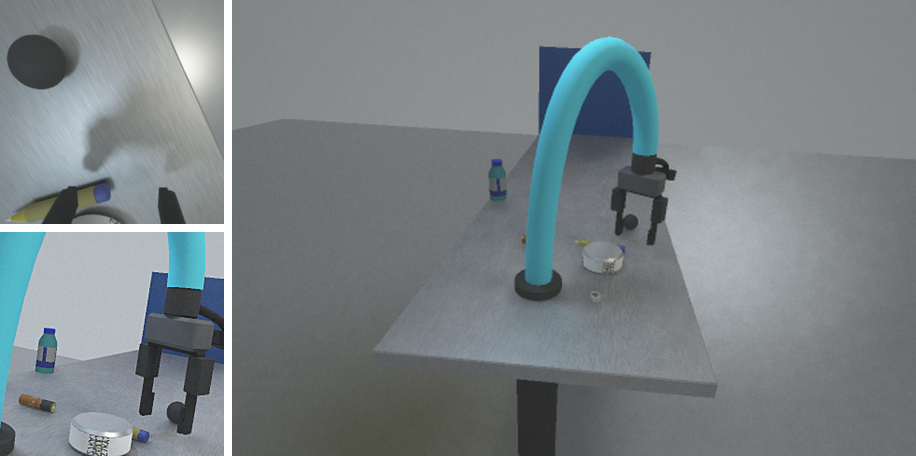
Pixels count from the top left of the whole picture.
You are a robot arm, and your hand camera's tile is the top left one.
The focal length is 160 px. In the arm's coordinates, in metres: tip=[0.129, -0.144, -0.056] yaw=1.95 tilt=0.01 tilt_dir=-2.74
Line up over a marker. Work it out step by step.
Marker: pixel (44, 206)
Spot straight below the gripper: (120, 172)
Offset right in the image ≈ -0.077 m
Offset up in the image ≈ -0.031 m
Image right, in the arm's axes = (cos(yaw), sin(yaw)) = (cos(1.95), sin(1.95)) = (-0.370, 0.929)
Image up, in the arm's axes = (-sin(yaw), cos(yaw)) = (-0.929, -0.370)
Move = offset right × image right + offset up × image up = -0.077 × (-0.370, 0.929) + (-0.031) × (-0.929, -0.370) = (0.057, -0.060) m
New position = tip + move = (0.129, -0.144) + (0.057, -0.060) = (0.186, -0.204) m
Length of the move = √(0.057² + (-0.060)²) = 0.083 m
Lined up before the move (within 0.02 m)? 0.083 ≥ 0.02, so no
